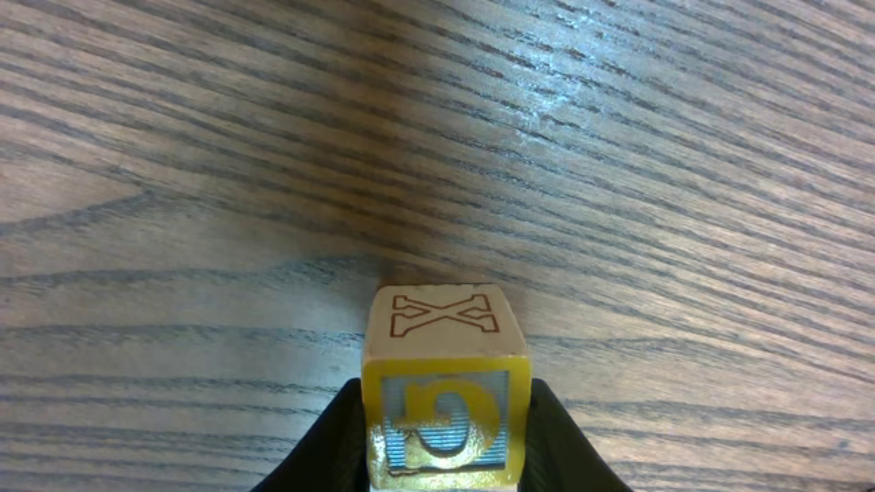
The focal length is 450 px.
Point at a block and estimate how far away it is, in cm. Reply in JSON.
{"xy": [445, 368], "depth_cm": 7.8}
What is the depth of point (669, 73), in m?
0.093
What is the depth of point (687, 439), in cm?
12.5
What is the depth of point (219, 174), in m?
0.095
